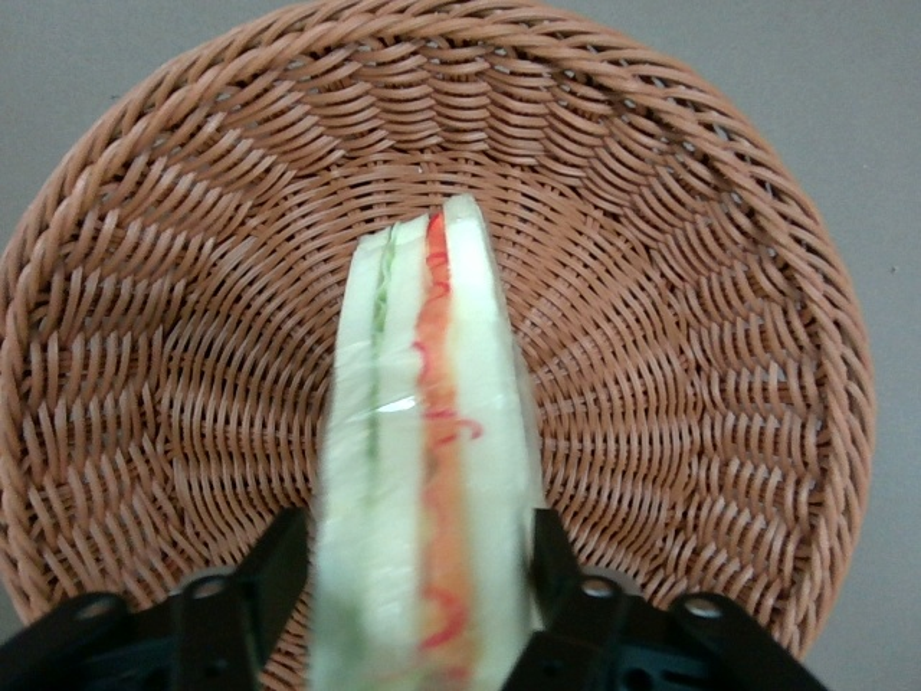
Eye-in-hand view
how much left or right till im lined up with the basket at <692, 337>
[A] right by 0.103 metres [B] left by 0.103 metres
[A]
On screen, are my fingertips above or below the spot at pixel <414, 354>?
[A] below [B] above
[A]
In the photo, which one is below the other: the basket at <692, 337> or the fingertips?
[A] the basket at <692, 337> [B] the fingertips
[B]
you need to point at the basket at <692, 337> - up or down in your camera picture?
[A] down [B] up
[B]
